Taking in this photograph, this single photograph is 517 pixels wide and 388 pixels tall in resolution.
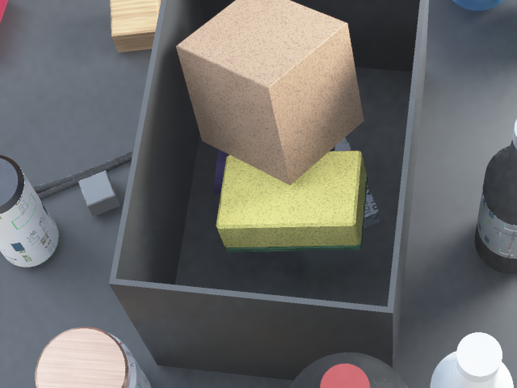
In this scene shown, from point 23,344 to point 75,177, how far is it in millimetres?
158

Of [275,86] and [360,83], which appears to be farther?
[360,83]

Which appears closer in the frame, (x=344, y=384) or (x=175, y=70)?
(x=344, y=384)

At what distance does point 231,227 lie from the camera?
3.473 feet

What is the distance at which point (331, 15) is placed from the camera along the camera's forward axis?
117.9 cm

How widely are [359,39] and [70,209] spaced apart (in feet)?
0.977

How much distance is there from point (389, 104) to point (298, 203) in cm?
22.5

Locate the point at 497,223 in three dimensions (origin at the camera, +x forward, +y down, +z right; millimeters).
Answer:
(1086, 23, 188)

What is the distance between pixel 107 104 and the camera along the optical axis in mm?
1273

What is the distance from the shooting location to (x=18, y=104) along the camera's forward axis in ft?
4.205

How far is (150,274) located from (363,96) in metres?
0.284

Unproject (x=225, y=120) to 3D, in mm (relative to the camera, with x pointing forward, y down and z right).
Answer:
(1068, -57, -25)

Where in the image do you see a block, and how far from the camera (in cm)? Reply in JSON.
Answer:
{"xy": [98, 193], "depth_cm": 121.2}

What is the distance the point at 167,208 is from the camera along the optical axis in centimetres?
113.4

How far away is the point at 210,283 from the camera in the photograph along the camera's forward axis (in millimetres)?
1196

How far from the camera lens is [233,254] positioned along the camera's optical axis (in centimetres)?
120.4

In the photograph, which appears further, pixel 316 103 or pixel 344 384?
pixel 316 103

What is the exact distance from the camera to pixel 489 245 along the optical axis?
1.140m
